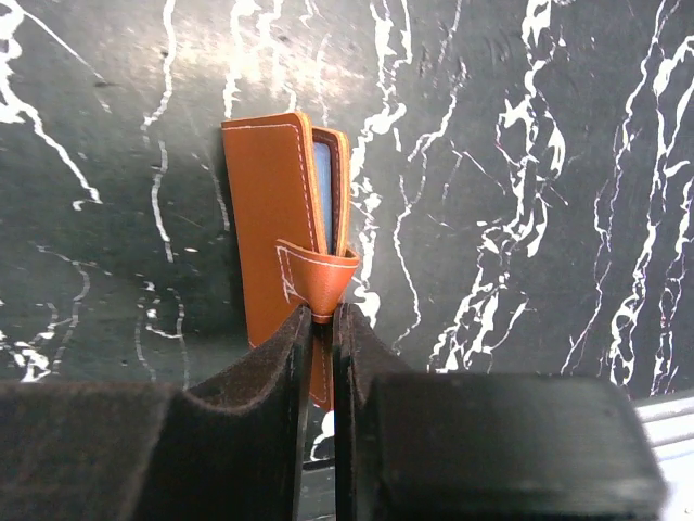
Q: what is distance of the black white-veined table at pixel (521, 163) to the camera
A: ~0.250 meters.
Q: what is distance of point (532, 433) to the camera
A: ~0.031 meters.
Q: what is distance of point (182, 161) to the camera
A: ~0.190 meters.
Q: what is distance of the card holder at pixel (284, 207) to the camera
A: ~0.140 meters.
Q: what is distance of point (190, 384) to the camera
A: ~0.220 meters.
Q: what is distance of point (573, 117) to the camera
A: ~0.253 meters.
